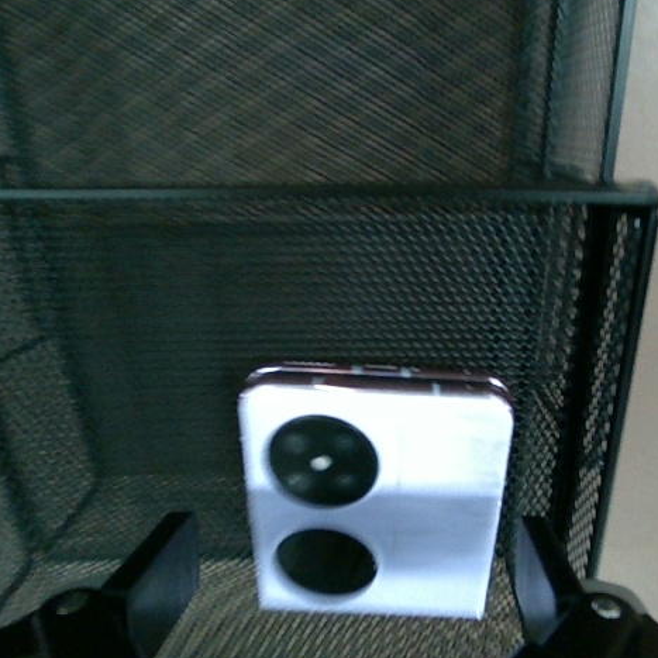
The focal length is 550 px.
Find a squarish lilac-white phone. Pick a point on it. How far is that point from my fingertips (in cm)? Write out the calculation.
Where the fingertips would meet: pixel (362, 529), depth: about 16.4 cm
Squarish lilac-white phone: pixel (378, 498), depth: about 17.3 cm
Ahead = object depth - fingertip depth = 17.3 - 16.4 = 0.9 cm
Right of the fingertips: about 0.5 cm
Down from the fingertips: about -0.7 cm
Straight-line distance = sqrt(ahead^2 + right^2 + down^2) = sqrt(0.9^2 + 0.5^2 + (-0.7)^2) = 1.2 cm
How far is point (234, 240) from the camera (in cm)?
27.8
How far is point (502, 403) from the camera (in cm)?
16.4
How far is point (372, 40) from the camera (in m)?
0.246
